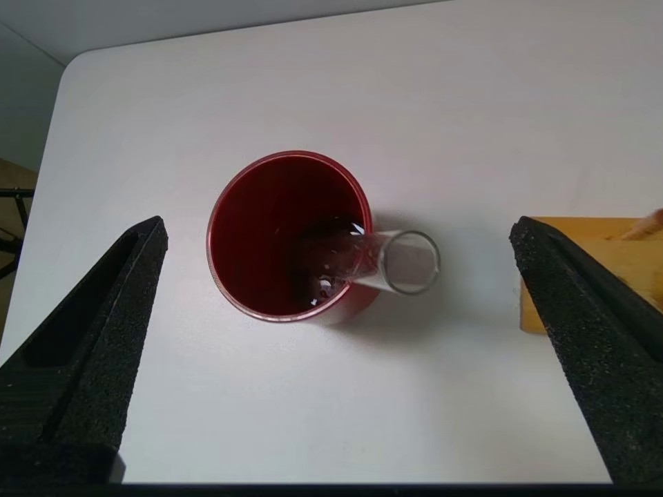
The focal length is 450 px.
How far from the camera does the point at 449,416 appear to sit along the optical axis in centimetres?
25.9

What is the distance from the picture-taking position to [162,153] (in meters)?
0.354

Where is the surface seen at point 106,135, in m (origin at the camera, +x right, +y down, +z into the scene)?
(-0.197, -0.098, 0.374)

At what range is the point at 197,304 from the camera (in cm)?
31.6

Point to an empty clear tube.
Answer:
[396,262]

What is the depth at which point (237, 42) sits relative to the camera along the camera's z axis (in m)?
0.357

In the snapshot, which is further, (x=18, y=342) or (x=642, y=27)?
(x=18, y=342)

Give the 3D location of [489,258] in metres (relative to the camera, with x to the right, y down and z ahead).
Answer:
(0.094, 0.006, 0.273)

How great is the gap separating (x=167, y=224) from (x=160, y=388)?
12.1 cm

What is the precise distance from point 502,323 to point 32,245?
0.376 m

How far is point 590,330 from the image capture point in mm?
91

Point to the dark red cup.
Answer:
[280, 234]

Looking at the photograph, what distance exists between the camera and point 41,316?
0.351 m

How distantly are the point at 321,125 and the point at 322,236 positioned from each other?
0.085m

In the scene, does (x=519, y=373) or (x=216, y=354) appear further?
(x=216, y=354)

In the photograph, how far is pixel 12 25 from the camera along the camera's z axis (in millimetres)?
367

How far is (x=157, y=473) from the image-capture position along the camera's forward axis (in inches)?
11.65

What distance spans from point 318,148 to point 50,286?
0.250m

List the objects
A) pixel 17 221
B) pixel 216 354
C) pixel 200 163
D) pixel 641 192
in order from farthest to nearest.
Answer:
1. pixel 17 221
2. pixel 200 163
3. pixel 216 354
4. pixel 641 192
